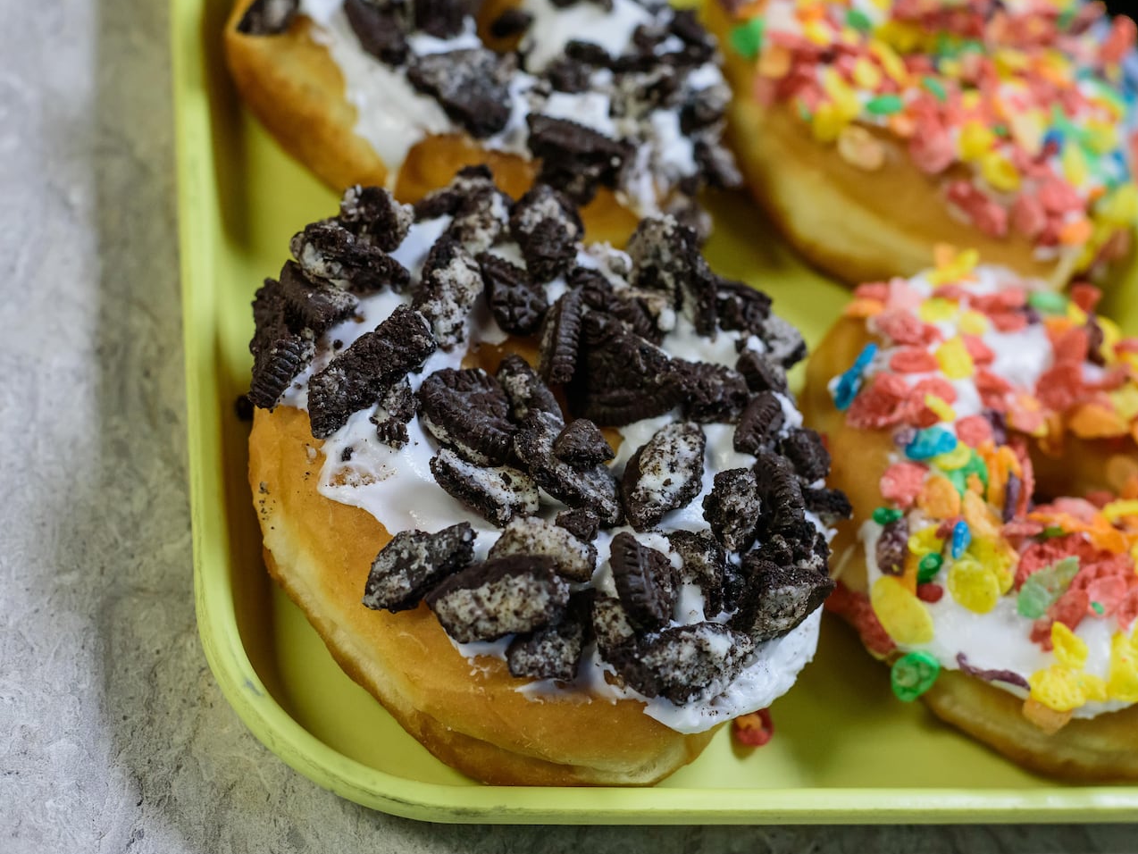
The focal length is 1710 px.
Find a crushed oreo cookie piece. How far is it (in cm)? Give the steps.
Location: (685, 661)
Edge pixels: (616, 670), (754, 650)
Apparent size = sqrt((754 - 616)**2 + (670 - 650)**2) = 139 px
Physical size ~ 2.2 cm
Distance from the camera = focal length * physical size / apparent size = 1710 * 2.2 / 139 = 27.1 cm
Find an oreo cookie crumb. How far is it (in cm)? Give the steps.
Location: (499, 598)
Edge pixels: (433, 611), (566, 586)
Apparent size = sqrt((566 - 433)**2 + (611 - 586)**2) = 135 px
Physical size ~ 2.1 cm
Distance from the camera = focal length * physical size / apparent size = 1710 * 2.1 / 135 = 26.6 cm
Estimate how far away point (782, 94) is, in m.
0.374
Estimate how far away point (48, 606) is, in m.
0.287
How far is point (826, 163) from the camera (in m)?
0.372
